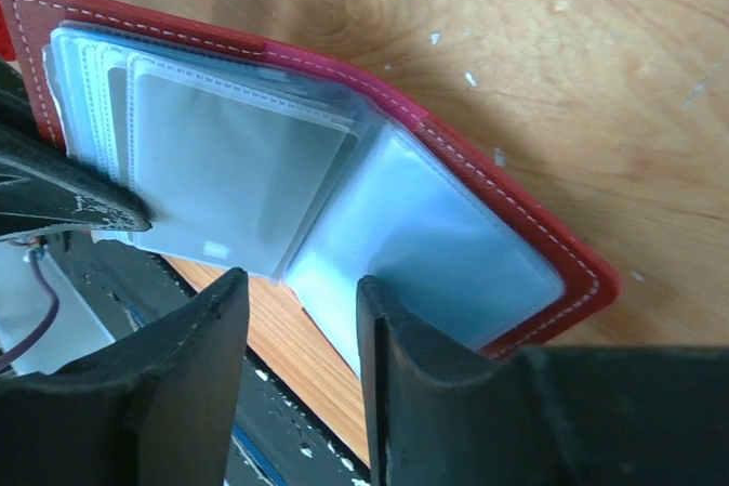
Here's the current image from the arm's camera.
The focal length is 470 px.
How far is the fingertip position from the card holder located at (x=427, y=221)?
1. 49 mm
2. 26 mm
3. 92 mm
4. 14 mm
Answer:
1
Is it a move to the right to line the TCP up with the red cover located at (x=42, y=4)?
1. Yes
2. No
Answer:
2
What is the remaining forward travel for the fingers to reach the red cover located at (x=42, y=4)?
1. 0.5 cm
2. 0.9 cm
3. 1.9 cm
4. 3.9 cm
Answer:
3
